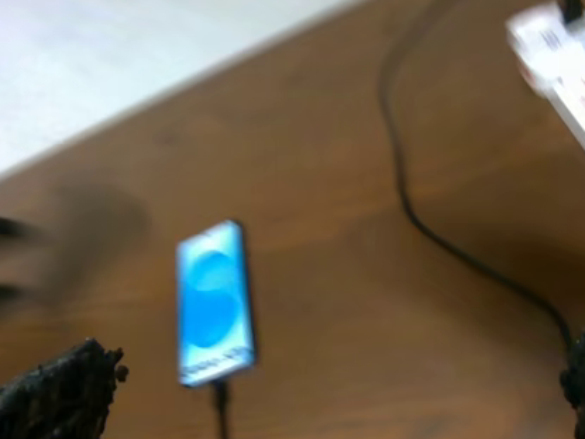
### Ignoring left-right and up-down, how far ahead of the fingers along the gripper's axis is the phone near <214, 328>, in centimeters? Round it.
About 27 centimeters

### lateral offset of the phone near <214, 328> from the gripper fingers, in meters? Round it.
0.11 meters left

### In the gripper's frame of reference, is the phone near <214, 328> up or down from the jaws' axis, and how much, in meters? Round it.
0.20 meters down

